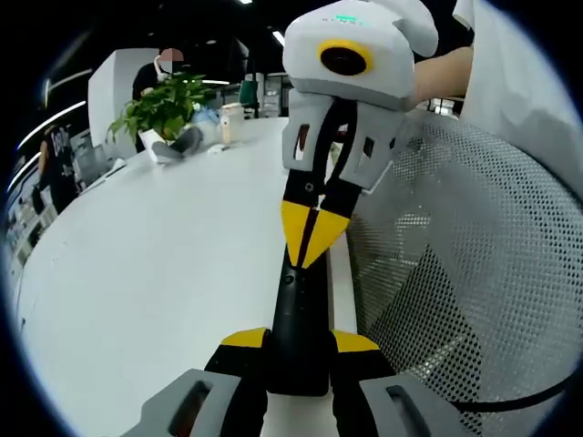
Between the remote control at (298, 320) and the point at (212, 197), the distance is 24.1 cm.
From the lens, the white table at (155, 273) is about 15.7 cm away.
The camera sees the remote control at (298, 320) at a depth of 11.6 cm.
The z-distance from the camera to the point at (238, 211) is 24.4 cm.
The point at (212, 197) lies at roughly 27.7 cm from the camera.
Judging by eye, the point at (188, 293) is 14.5 cm from the camera.
The point at (166, 202) has a depth from the camera of 27.2 cm.
